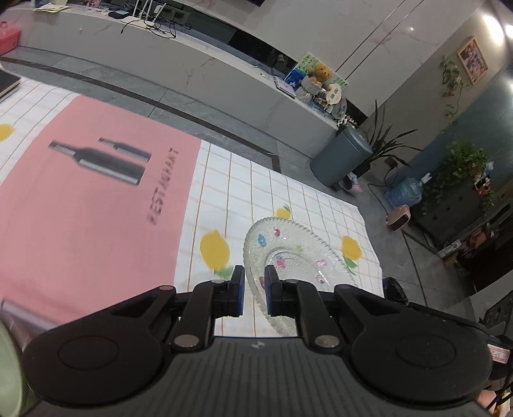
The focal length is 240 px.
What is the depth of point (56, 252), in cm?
20.9
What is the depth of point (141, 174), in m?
0.344
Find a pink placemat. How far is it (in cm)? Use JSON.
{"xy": [91, 219], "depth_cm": 26.0}
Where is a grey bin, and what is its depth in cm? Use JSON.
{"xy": [348, 149], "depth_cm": 140.7}
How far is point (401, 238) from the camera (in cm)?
201.9
